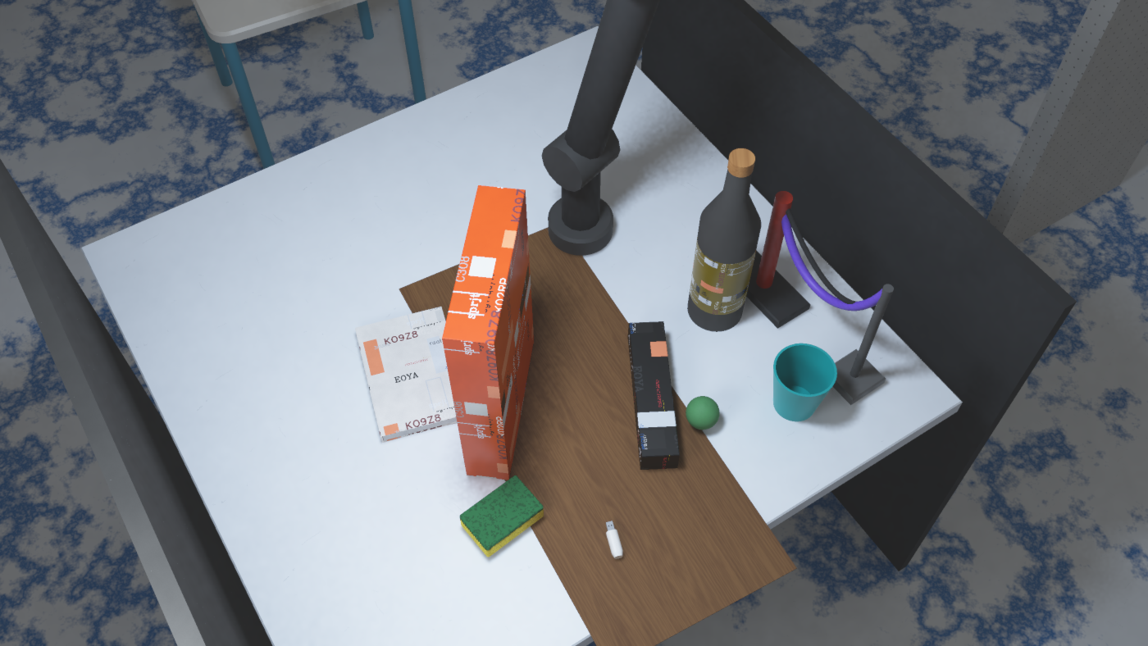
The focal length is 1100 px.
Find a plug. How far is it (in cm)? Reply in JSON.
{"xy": [613, 540], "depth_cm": 130.5}
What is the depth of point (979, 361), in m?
1.533
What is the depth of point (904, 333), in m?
1.660
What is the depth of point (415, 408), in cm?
140.4
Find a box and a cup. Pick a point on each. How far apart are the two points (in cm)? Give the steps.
Box: pixel (653, 396), depth: about 139.0 cm
Cup: pixel (803, 378), depth: about 142.4 cm
Gap across the image: about 19.8 cm
Depth gap = 142.4 - 139.0 = 3.4 cm
Distance = sqrt(gap across the image^2 + depth gap^2) = sqrt(19.8^2 + 3.4^2) = 20.1 cm
